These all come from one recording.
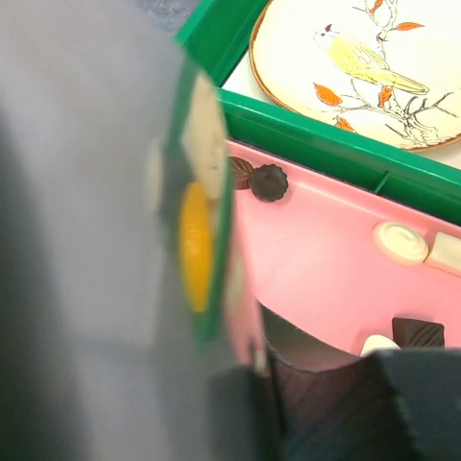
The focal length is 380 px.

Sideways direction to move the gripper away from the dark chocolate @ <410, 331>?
Left.
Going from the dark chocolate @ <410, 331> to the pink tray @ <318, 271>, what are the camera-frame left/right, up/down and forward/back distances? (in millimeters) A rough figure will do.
Left 47 mm, up 35 mm and forward 34 mm.
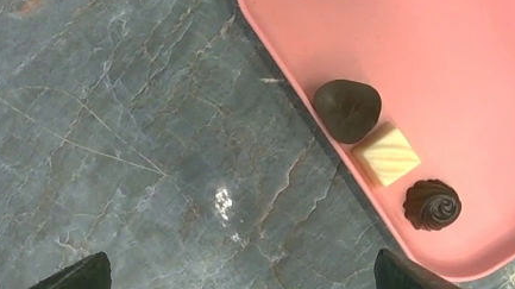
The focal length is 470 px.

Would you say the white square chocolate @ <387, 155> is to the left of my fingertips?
No.
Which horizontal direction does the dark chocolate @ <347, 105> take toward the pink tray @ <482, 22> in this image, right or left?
Right.
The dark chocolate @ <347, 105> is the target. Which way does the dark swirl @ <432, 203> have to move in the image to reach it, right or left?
Left.
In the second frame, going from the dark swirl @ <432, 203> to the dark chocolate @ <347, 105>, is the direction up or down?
Up.
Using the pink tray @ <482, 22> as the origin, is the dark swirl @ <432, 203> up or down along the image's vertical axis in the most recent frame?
Down.
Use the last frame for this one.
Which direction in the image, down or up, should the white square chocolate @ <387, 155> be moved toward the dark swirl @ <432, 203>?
Down.
